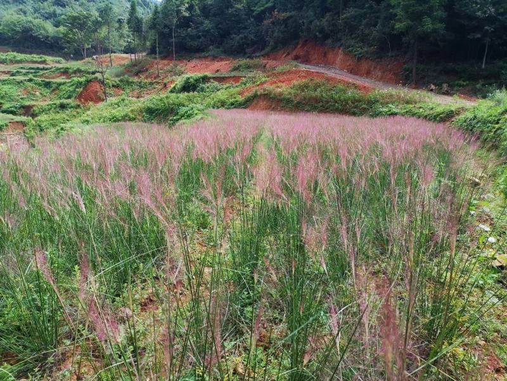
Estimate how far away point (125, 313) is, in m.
1.53
